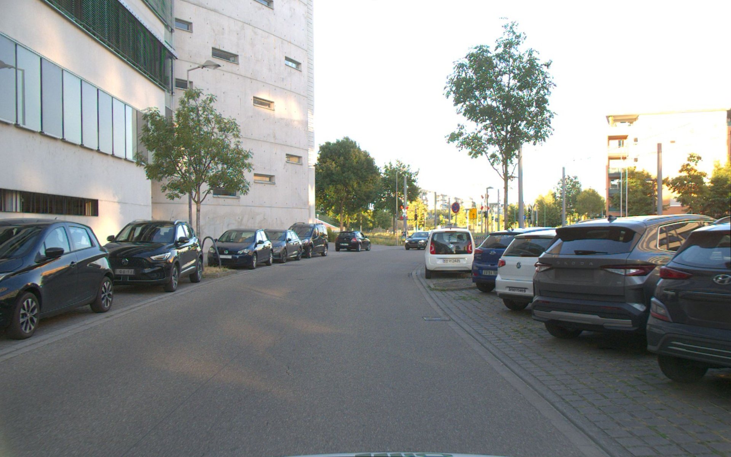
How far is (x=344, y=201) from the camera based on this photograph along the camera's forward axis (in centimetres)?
6874

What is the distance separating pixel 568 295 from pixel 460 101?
11290mm

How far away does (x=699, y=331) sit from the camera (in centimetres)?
535

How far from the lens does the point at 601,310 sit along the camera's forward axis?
740cm

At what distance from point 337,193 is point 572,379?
59690mm

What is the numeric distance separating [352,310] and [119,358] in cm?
544

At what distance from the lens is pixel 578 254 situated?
7745 millimetres

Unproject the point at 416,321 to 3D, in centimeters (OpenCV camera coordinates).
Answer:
(78, 160, 1061)

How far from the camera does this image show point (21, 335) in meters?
8.15

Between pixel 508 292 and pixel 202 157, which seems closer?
pixel 508 292

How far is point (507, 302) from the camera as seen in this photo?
458 inches

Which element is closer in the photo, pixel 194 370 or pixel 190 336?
pixel 194 370

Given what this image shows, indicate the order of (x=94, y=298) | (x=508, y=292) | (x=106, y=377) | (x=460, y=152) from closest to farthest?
(x=106, y=377)
(x=94, y=298)
(x=508, y=292)
(x=460, y=152)

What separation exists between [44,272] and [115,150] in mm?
21002

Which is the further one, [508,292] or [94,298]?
[508,292]

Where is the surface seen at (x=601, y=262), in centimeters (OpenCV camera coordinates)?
(277, 44, 742)

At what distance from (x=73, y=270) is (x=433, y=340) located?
5638 mm

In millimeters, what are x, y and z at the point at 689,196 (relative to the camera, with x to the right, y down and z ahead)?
(21293, -1790, 41115)

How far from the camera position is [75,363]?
702 cm

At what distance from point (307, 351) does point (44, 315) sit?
395 cm

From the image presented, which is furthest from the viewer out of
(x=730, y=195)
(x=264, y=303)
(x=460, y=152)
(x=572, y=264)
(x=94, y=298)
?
(x=730, y=195)

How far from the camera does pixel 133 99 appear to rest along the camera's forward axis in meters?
26.1

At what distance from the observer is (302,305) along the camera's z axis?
12578 millimetres
